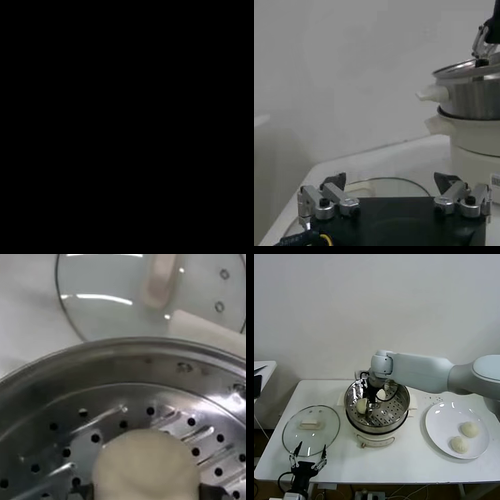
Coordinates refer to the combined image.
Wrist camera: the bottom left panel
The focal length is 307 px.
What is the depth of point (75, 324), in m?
0.408
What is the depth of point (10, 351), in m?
0.392
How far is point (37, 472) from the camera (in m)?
0.230
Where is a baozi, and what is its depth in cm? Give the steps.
Pixel: (142, 474)
Endpoints: (92, 474), (199, 474)
Size in the image = 199 - 92 = 107 px
Real size ≈ 7.8 cm
Distance = focal length × real size / size in the image = 307 × 7.8 / 107 = 22.4 cm
